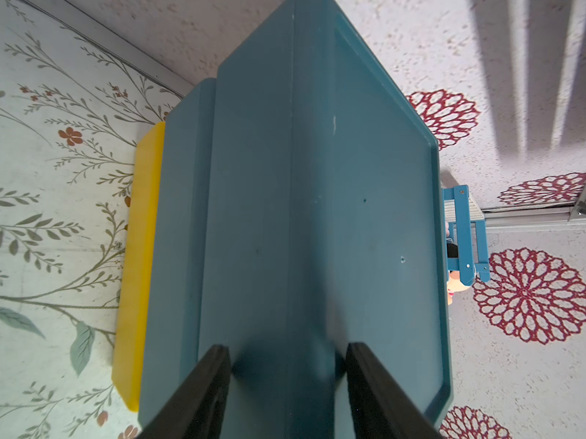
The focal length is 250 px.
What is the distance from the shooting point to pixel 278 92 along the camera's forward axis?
100mm

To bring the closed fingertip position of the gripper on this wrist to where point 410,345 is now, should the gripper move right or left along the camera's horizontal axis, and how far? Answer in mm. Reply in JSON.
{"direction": "right", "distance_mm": 73}

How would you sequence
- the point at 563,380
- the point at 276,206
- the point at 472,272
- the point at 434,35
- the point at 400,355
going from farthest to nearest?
the point at 563,380 > the point at 472,272 > the point at 434,35 > the point at 400,355 > the point at 276,206

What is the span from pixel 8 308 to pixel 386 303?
25.6cm

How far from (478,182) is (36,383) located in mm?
718

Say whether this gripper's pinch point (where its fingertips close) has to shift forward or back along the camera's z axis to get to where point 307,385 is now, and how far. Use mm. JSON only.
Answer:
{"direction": "back", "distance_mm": 23}

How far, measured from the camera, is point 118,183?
227 mm

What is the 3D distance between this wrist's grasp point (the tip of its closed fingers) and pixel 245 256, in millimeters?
41

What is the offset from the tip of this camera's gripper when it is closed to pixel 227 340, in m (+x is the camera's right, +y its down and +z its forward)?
(-0.026, -0.005, 0.000)

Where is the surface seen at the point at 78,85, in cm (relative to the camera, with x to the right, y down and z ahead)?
(-18.5, -10.9, 21.1)

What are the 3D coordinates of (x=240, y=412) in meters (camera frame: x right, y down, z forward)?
(-0.018, 0.064, 0.087)

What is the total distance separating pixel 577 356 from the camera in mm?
554

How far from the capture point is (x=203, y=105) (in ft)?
0.466

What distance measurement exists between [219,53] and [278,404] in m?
0.309

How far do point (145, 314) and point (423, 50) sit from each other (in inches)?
13.74

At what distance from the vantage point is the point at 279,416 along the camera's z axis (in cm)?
7.5

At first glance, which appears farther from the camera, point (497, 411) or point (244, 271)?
point (497, 411)

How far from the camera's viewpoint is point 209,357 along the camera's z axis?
86mm

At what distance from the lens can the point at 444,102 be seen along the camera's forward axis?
12.86 inches

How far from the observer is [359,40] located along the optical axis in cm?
12.0

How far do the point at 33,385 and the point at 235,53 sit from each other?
259 mm

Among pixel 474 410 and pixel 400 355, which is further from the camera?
pixel 474 410

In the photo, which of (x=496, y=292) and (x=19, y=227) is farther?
(x=496, y=292)

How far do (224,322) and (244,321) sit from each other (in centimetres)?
1.3

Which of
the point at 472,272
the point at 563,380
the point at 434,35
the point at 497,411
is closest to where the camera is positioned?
the point at 434,35

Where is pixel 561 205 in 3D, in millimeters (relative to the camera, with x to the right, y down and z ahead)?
(653, -31, 594)

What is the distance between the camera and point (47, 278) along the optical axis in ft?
0.623
